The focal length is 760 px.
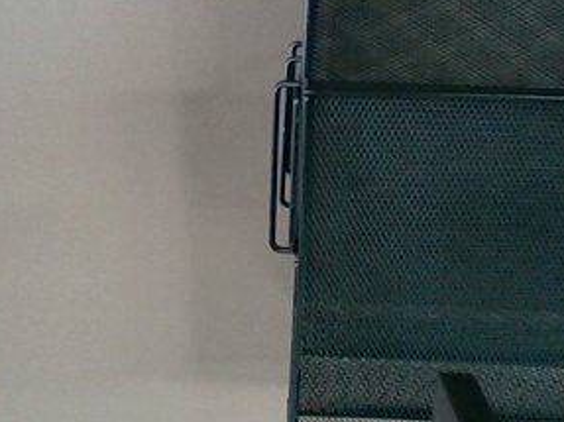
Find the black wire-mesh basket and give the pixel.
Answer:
(537, 132)

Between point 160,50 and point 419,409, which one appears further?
point 160,50

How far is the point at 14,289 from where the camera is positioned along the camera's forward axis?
0.559 m

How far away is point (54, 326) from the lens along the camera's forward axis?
22.43 inches

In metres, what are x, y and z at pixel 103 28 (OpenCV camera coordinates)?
(-0.118, -0.120, 0.490)

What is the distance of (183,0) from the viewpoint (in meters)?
0.482

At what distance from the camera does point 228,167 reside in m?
0.522

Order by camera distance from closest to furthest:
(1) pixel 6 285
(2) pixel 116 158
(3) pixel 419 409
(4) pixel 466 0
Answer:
1. (3) pixel 419 409
2. (4) pixel 466 0
3. (2) pixel 116 158
4. (1) pixel 6 285

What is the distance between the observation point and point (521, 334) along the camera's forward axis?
1.803ft

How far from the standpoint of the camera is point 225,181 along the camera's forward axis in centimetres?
52.6

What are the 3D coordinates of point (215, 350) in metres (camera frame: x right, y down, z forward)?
(-0.049, 0.101, 0.573)

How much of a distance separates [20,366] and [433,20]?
1.282ft

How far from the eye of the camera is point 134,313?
0.564 meters

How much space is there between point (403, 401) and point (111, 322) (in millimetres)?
227

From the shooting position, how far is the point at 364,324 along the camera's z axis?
1.809ft

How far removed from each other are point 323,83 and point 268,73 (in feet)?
0.485

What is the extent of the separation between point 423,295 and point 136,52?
261 millimetres

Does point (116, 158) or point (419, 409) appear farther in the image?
point (116, 158)
